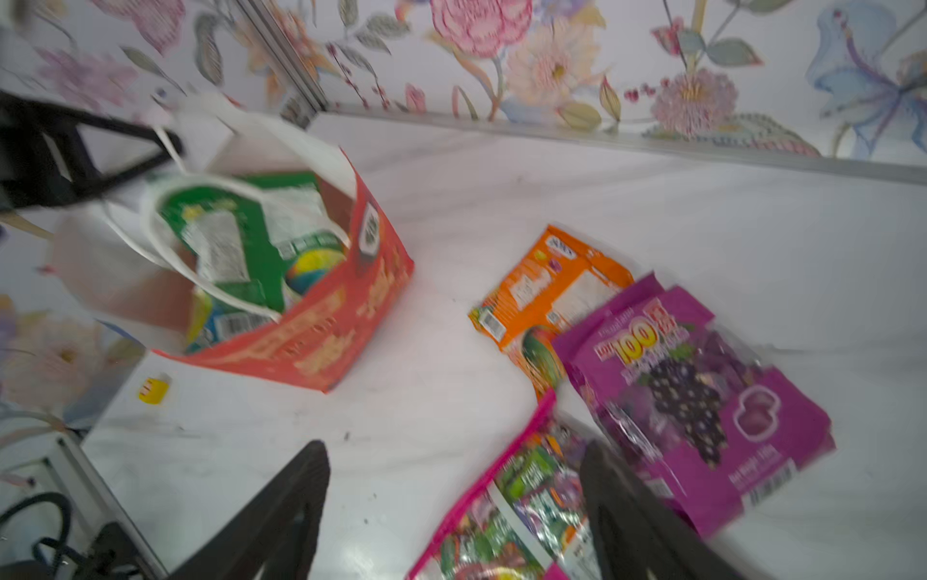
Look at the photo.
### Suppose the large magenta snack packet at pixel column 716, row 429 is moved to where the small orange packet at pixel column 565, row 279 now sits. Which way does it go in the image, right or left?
left

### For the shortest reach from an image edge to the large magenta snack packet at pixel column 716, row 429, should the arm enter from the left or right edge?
right

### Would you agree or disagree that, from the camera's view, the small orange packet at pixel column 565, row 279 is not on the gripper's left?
agree

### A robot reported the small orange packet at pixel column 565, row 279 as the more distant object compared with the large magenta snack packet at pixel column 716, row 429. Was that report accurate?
yes

